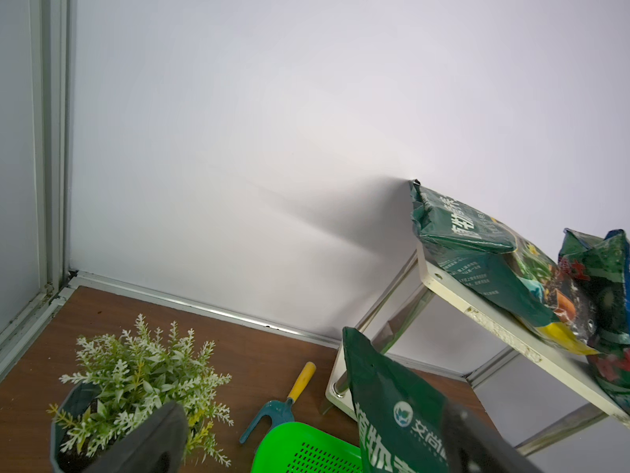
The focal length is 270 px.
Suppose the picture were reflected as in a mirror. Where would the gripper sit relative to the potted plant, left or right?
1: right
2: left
2
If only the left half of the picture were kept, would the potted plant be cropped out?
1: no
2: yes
1
